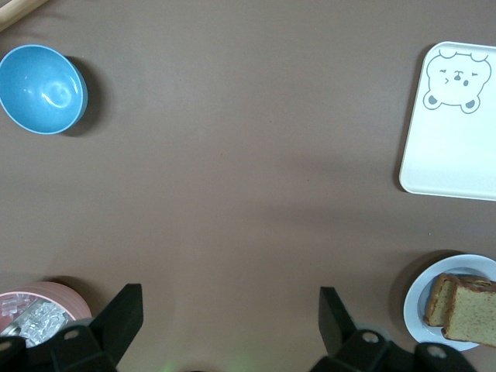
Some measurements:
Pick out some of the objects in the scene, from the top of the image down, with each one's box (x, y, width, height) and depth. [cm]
- white tray: [400, 42, 96, 158], 55.4 cm
- blue bowl: [0, 45, 88, 89], 50.4 cm
- white plate: [404, 254, 92, 97], 59.2 cm
- bread slice: [424, 274, 35, 52], 57.7 cm
- bread slice: [456, 274, 40, 14], 57.7 cm
- pink bowl: [0, 281, 91, 51], 53.9 cm
- bread slice: [443, 282, 53, 65], 55.8 cm

